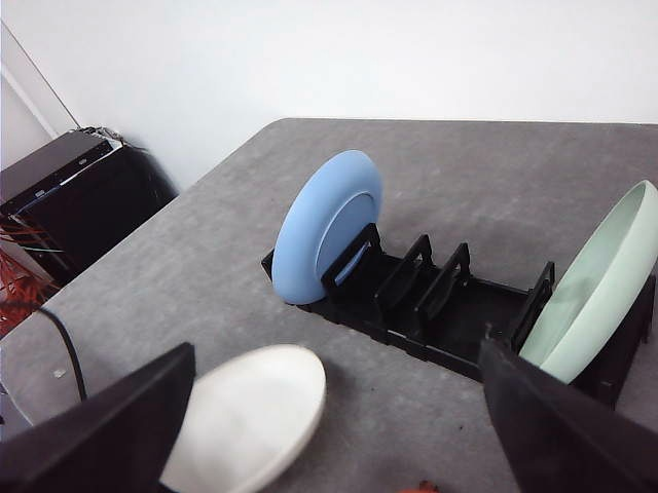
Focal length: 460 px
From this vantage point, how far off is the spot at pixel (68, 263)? Close to 176.3 cm.
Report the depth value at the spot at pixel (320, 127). That's 102.6 cm.
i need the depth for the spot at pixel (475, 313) It's 51.0 cm away.
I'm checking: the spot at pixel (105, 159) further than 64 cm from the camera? Yep
